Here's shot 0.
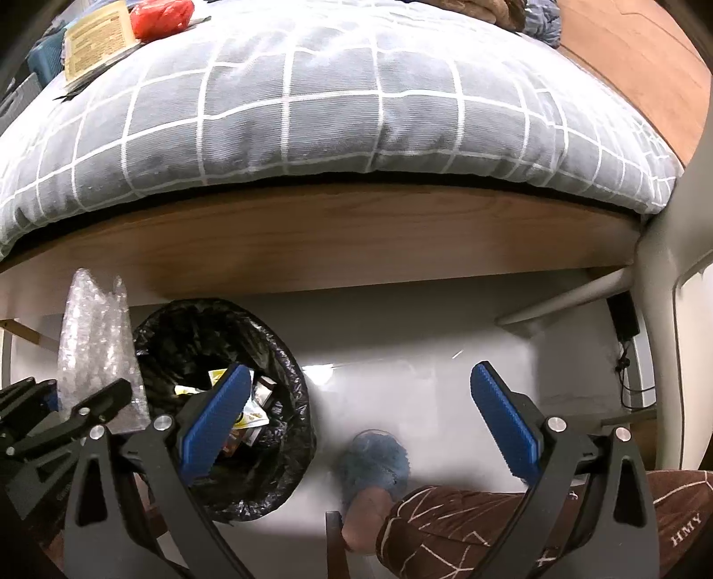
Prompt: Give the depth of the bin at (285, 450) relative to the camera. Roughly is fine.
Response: Estimated at 26 centimetres.

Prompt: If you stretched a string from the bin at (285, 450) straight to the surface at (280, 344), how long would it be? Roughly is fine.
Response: It comes to 12 centimetres.

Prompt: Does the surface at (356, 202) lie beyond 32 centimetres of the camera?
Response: no

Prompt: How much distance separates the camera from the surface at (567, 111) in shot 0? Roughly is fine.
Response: Approximately 13 centimetres.

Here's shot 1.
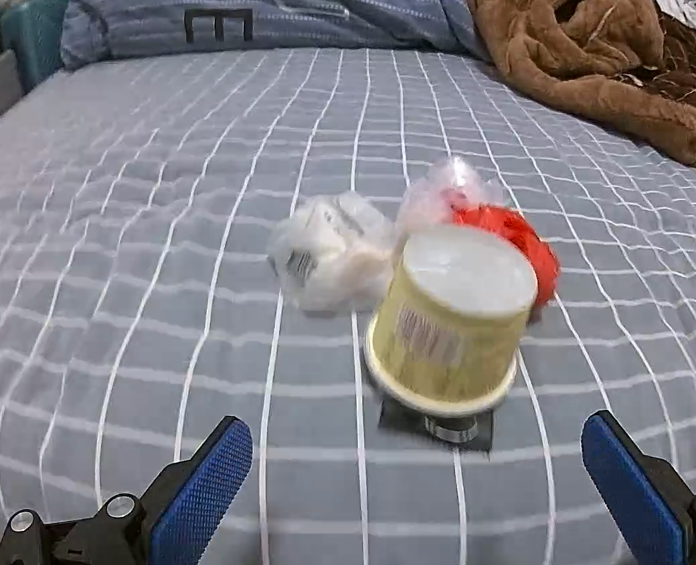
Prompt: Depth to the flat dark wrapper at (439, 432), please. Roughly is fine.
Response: 20 centimetres.

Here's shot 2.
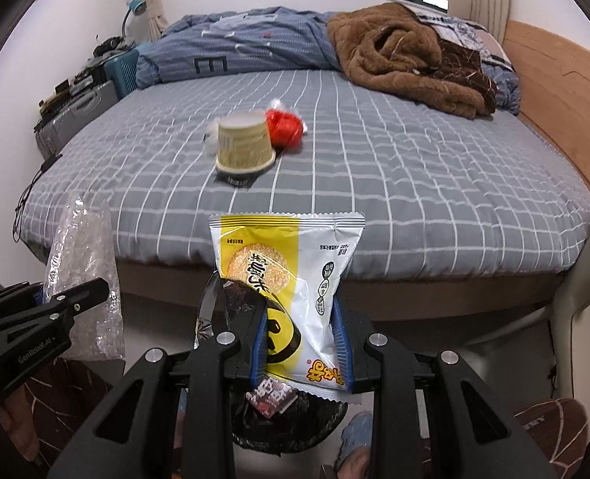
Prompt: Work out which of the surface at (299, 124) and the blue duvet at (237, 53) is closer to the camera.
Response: The surface at (299, 124) is nearer the lens.

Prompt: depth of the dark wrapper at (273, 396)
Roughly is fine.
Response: Maybe 49 centimetres.

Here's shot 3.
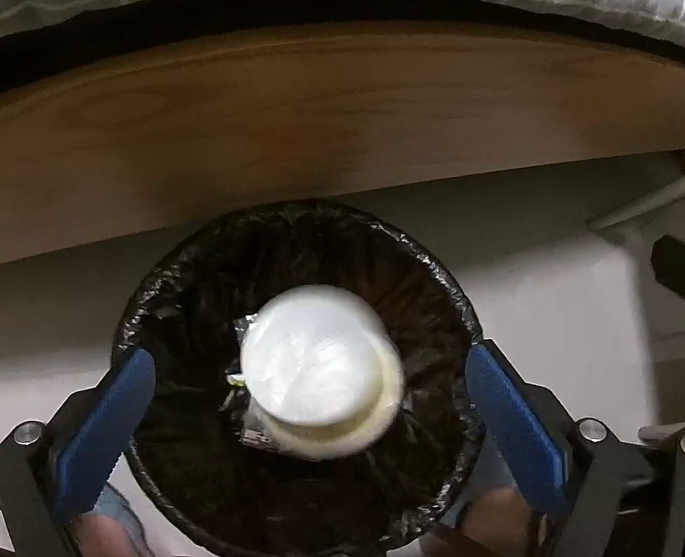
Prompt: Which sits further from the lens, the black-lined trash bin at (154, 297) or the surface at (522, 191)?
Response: The farther one is the surface at (522, 191).

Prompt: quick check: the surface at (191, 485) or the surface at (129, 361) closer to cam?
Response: The surface at (129, 361) is closer.

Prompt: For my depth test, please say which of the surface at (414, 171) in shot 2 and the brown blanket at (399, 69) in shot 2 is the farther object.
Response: It's the brown blanket at (399, 69) in shot 2.

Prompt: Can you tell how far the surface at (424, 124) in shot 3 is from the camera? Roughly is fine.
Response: About 24 centimetres from the camera.

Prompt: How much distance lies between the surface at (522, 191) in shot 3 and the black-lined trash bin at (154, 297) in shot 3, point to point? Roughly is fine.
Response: Straight line: 62 centimetres.

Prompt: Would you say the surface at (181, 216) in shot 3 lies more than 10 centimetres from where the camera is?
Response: yes

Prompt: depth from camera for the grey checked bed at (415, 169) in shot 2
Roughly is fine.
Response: 34 centimetres or so.

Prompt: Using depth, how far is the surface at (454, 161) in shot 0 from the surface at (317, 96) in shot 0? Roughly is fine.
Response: The distance is about 9 centimetres.

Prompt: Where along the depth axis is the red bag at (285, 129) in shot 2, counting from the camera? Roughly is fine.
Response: About 32 centimetres from the camera.

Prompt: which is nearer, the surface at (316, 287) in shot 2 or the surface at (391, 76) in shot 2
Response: The closer one is the surface at (316, 287) in shot 2.

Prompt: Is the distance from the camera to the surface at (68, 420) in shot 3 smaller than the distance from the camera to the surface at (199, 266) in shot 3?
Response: yes

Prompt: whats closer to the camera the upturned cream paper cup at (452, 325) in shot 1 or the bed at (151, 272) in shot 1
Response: The upturned cream paper cup sits closer.

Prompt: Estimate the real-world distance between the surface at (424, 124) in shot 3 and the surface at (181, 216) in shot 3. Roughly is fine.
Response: 18 centimetres or so.

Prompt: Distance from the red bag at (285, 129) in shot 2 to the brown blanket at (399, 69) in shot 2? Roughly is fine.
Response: Looks like 62 centimetres.

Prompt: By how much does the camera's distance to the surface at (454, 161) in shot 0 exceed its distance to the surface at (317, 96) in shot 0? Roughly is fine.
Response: I'd say 3 centimetres.

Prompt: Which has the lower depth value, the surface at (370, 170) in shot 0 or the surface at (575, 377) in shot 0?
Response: It's the surface at (370, 170) in shot 0.

